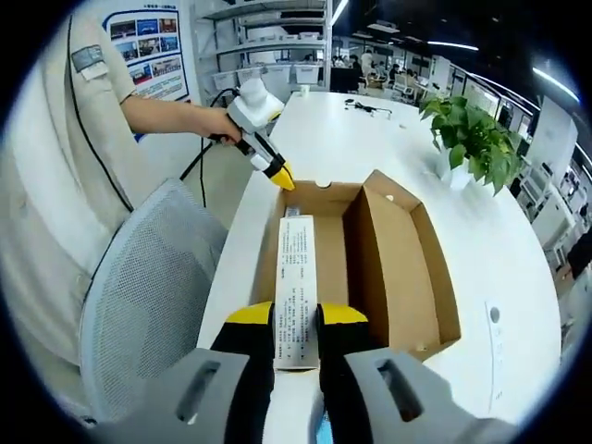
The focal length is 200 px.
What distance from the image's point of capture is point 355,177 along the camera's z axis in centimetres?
51.2

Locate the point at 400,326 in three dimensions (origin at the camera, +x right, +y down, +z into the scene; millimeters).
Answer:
(126, 132, 187)

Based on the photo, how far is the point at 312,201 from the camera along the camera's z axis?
381 millimetres

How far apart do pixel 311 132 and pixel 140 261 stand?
70.8 cm

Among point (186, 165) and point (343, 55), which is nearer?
point (186, 165)

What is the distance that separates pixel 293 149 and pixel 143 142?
4.703 feet

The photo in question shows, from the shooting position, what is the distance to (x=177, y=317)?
0.256 metres

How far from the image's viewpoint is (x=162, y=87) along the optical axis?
112.8 centimetres

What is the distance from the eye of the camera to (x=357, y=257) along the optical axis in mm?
322

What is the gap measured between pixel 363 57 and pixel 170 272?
6.438 m

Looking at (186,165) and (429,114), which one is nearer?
(429,114)

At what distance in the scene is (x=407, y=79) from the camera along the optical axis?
3.648 m

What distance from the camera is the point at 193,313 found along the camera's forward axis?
0.292 metres

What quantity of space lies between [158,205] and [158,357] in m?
0.248

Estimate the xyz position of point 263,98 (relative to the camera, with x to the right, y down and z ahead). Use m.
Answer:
(-0.050, -0.180, 0.250)

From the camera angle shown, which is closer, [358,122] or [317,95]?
[358,122]

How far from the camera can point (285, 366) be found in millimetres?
88

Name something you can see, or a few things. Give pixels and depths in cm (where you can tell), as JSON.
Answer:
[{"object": "long white pack", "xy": [296, 268], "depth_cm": 13.2}, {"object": "brown shoe box", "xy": [398, 250], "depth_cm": 27.9}, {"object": "grey mesh chair", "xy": [139, 305]}, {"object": "plant", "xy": [472, 134]}]
